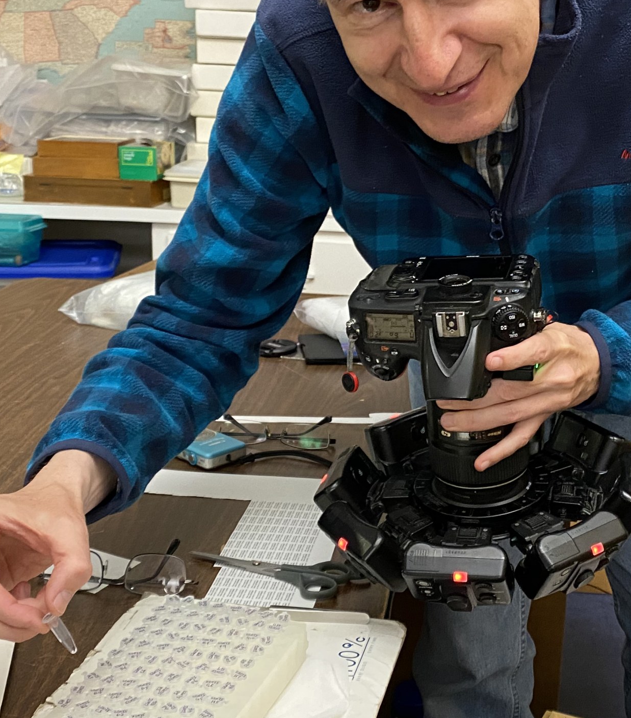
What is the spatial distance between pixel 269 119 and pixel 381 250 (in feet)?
0.64

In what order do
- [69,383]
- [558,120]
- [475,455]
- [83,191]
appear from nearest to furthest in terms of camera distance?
[475,455] < [558,120] < [69,383] < [83,191]

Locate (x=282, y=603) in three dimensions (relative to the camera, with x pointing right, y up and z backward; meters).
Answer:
(-0.03, -0.23, -0.98)

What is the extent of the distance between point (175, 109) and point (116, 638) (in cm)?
217

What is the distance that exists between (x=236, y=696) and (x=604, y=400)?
1.40ft

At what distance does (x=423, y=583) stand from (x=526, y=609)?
632 mm

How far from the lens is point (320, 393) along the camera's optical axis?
1.55 meters

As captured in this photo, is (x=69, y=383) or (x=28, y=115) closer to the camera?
(x=69, y=383)

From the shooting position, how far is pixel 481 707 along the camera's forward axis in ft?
4.32

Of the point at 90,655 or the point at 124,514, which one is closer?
the point at 90,655

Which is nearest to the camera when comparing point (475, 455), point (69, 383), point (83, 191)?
point (475, 455)

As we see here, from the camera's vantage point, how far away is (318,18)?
1026mm

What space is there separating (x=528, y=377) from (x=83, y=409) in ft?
1.38

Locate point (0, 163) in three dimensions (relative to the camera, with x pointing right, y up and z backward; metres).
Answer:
(-0.85, 0.53, -2.83)

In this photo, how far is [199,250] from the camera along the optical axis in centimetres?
109

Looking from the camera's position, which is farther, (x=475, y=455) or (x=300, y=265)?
(x=300, y=265)

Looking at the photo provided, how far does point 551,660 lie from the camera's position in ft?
5.71

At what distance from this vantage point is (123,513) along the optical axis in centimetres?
117

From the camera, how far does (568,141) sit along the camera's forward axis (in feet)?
3.33

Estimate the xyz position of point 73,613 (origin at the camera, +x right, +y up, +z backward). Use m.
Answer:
(-0.22, -0.23, -0.97)

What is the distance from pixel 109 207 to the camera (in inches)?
110

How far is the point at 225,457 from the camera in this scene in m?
1.30

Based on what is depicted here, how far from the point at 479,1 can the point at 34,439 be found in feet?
2.71
